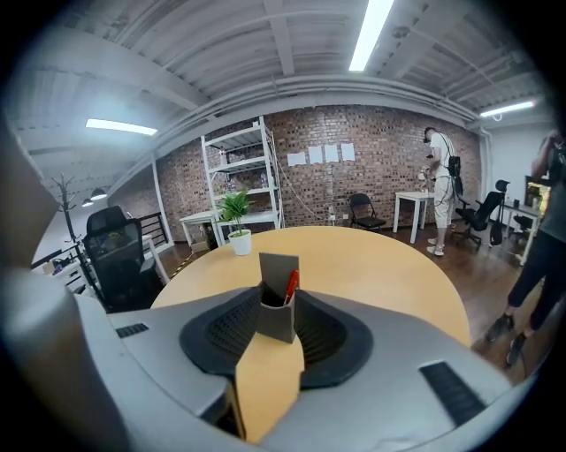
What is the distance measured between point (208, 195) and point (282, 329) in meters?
2.867

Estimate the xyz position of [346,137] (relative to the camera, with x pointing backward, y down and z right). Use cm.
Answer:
(-184.5, -142.5, 107.8)

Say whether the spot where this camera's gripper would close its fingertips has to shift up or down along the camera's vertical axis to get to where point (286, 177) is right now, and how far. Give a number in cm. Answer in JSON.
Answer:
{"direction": "up", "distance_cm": 82.9}

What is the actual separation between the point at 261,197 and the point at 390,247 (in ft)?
7.060

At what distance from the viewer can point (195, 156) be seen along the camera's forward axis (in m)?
2.332

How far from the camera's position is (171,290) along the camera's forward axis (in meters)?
0.380

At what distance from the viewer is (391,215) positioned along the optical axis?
2.040 m

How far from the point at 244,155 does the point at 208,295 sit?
2.354 metres

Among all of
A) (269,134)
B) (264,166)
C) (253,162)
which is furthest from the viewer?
(264,166)

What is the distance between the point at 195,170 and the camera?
2419 mm

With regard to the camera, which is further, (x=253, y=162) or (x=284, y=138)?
(x=284, y=138)

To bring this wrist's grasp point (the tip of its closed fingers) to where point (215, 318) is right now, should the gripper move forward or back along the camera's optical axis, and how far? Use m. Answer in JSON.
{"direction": "back", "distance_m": 0.049}

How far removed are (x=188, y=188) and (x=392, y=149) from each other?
4.067m

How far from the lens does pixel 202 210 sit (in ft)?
8.693

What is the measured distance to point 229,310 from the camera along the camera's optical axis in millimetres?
68

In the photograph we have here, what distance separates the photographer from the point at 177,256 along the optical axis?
7.662 feet

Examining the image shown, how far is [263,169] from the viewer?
222.5cm

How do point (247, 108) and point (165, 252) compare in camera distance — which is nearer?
point (247, 108)

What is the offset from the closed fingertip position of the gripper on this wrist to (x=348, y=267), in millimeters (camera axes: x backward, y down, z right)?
(-292, 92, 230)

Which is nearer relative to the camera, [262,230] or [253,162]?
[253,162]

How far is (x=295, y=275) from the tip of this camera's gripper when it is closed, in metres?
0.125

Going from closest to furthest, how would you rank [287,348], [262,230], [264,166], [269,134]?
1. [287,348]
2. [269,134]
3. [264,166]
4. [262,230]

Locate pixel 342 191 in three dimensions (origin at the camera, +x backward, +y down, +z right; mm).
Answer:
(-2096, -550, 1042)

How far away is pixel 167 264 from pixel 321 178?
3.207m

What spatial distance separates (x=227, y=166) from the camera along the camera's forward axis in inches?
66.26

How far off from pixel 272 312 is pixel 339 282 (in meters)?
0.231

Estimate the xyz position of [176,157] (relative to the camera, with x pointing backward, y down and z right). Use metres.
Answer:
(-2.400, -1.507, -2.362)
